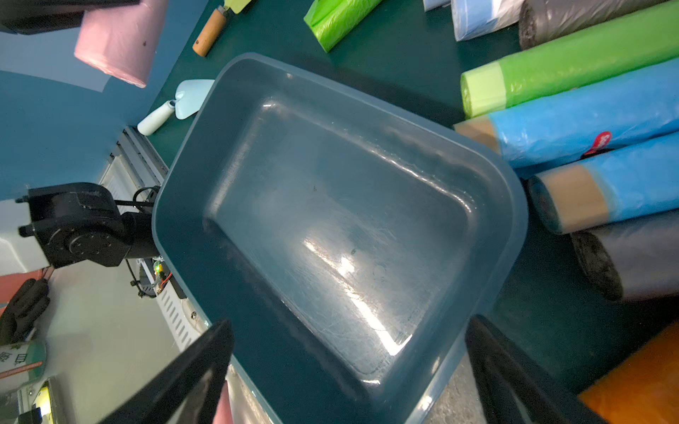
the green roll located at x=614, y=50 offset from fingertips along pointing direction (cm): 13.5
the pink roll located at x=119, y=36 in-plane end effector correction (cm; positive means right and down): [-16.2, -11.1]
distance, fingertips to the grey roll located at x=548, y=18 (cm): 26.4
